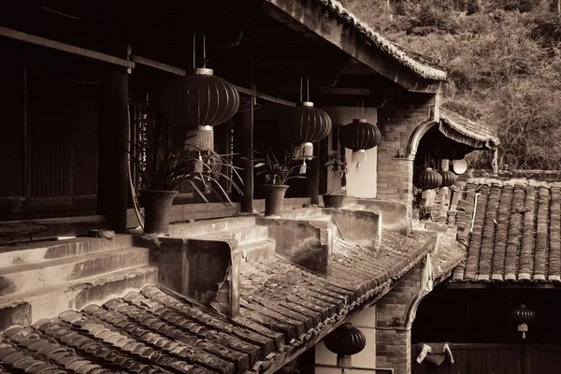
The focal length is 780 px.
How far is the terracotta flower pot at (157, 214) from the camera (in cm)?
579.7
